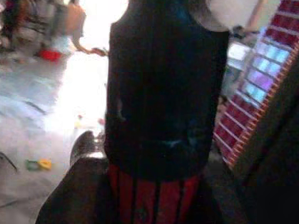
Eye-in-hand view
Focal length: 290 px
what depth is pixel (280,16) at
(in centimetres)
107.5 centimetres

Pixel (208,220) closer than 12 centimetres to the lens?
yes

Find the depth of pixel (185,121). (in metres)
0.057 metres

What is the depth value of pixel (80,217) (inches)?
2.2 inches

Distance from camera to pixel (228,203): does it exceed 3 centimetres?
yes

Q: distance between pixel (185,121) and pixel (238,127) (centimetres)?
110.1 centimetres

